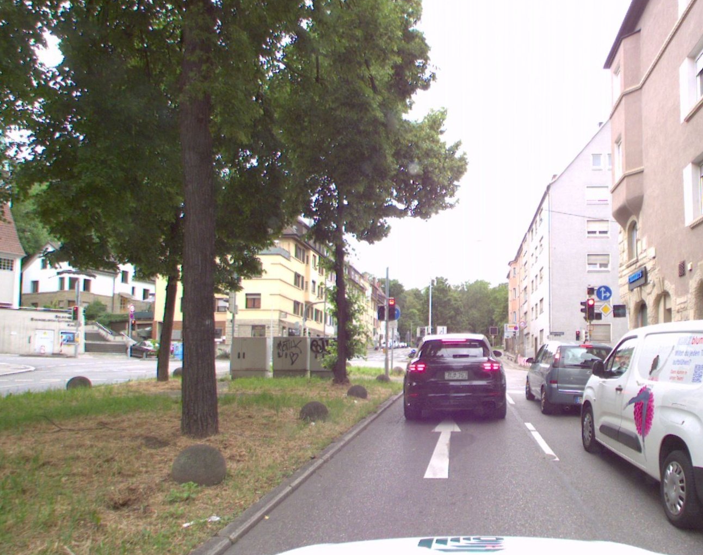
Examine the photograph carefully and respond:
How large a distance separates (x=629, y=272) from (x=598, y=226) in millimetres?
21082

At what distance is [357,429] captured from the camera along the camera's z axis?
28.6 feet

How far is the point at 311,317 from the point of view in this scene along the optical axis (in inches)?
2529

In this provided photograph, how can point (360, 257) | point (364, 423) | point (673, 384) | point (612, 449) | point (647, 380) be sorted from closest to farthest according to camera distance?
point (673, 384) → point (647, 380) → point (612, 449) → point (364, 423) → point (360, 257)

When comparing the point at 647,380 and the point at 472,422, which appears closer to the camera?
the point at 647,380

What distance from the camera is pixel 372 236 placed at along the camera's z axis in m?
16.4

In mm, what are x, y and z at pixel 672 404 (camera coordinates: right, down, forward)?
(2819, 1084, 4106)

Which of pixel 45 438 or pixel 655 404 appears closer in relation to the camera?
pixel 655 404

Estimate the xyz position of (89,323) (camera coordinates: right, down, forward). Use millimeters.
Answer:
(-24109, 4738, 56076)

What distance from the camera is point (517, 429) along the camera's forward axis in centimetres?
851

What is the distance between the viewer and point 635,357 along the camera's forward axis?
5323mm

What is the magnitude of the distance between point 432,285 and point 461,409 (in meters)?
58.6

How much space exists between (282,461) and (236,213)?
527 cm

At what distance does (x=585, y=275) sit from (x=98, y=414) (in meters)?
36.9

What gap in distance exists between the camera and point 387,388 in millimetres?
14553

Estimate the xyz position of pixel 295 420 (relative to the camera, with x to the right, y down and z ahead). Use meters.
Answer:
(-0.88, 2.39, 9.04)

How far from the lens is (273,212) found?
9470 millimetres

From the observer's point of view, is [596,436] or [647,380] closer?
[647,380]

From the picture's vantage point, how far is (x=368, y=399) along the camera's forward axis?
12303 millimetres

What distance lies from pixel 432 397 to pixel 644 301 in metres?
13.3

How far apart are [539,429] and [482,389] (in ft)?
4.01

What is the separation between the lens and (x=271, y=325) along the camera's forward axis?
51.8 metres

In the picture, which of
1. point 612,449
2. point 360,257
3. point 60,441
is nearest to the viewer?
point 612,449
